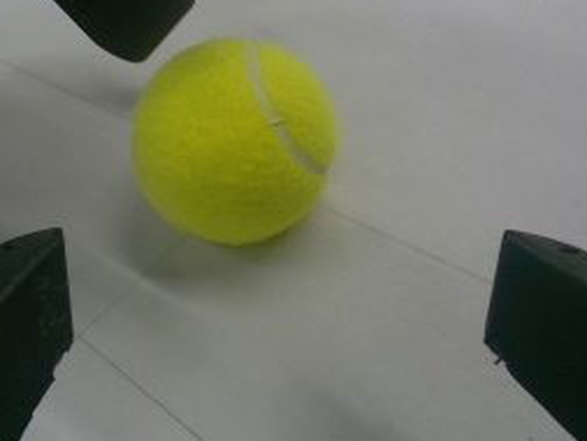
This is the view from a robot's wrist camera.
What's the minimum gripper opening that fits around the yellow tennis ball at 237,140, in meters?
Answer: 0.062 meters
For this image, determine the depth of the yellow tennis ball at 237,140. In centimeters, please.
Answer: 13.8 centimeters
